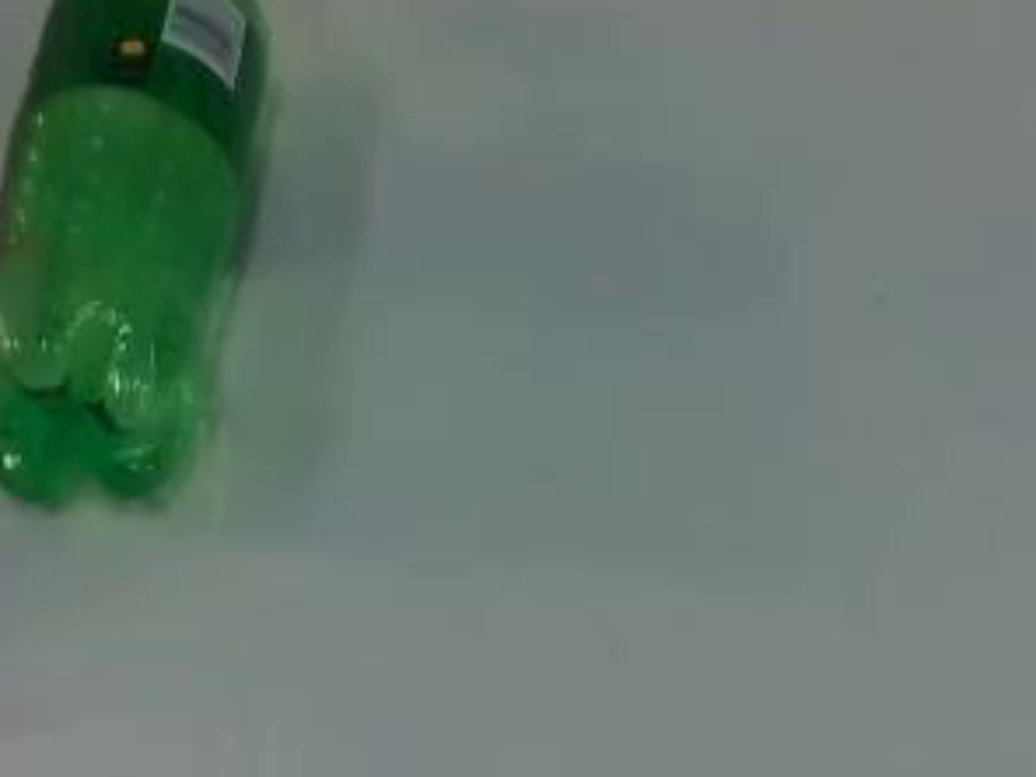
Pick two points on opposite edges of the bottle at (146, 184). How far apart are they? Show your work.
True size ≈ 5.9 cm
Endpoints: (9, 156), (245, 205)
Size in pixels = √((245 − 9)² + (205 − 156)²) = 241 px
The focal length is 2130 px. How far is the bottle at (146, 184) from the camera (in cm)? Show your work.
Depth = focal length × true size ÷ size in pixels = 2130 × 5.9 ÷ 241 = 52.1 cm
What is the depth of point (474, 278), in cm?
57.8
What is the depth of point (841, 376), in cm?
55.2
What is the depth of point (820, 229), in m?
0.59
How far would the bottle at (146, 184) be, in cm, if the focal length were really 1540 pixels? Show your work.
Depth = focal length × true size ÷ size in pixels = 1540 × 5.9 ÷ 241 = 37.7 cm
